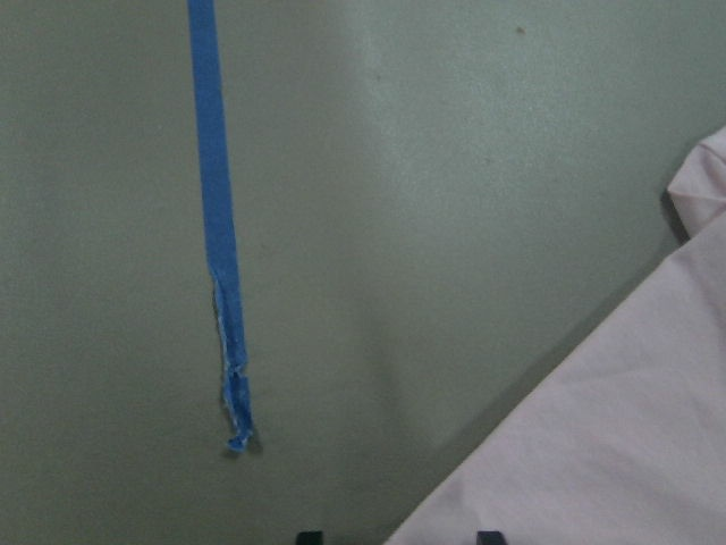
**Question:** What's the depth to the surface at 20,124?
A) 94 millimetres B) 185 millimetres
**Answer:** B)

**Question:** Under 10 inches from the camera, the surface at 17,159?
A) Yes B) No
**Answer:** A)

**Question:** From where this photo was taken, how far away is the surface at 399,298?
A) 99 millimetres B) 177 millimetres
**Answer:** B)

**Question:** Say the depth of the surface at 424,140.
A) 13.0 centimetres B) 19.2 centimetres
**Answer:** B)

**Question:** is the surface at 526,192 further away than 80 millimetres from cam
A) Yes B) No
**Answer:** A)

